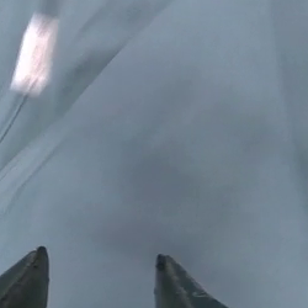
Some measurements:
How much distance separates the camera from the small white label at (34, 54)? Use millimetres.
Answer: 207
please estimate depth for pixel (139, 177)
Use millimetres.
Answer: 227
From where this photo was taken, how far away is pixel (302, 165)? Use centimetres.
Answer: 24.1
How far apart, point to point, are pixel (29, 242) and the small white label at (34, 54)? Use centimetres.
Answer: 8.6
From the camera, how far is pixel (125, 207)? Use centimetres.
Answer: 22.9
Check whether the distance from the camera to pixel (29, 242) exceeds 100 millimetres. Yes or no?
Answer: Yes.
